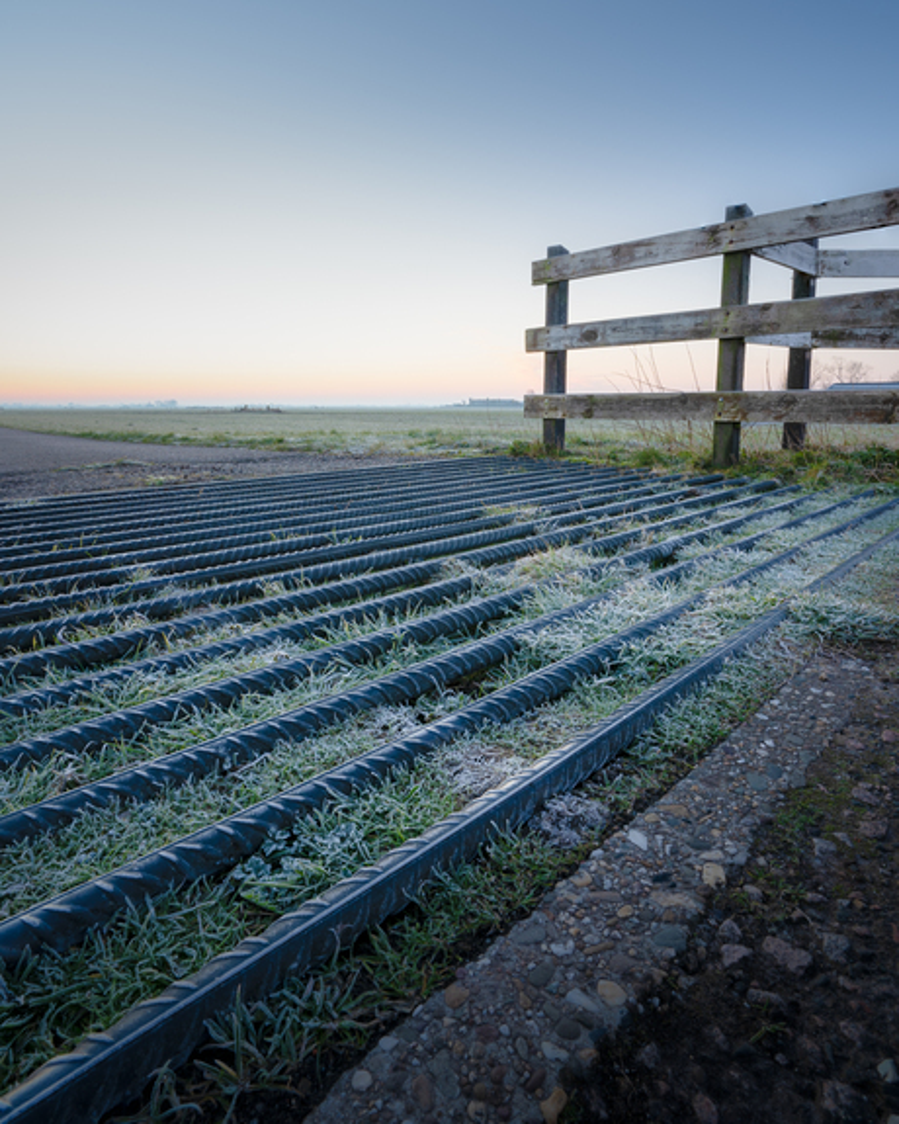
Please estimate the real-world length of the wooden plank at [731, 346], taking its longest visible dimension. (in m) Just the number.
Answer: 1.18
Do you know how wide the wooden plank at [731, 346] is? (in m) Just the number.
Answer: 0.12
From this vantage point, how far off is the wooden plank at [731, 346]? (in m) Just the number.
Answer: 3.44
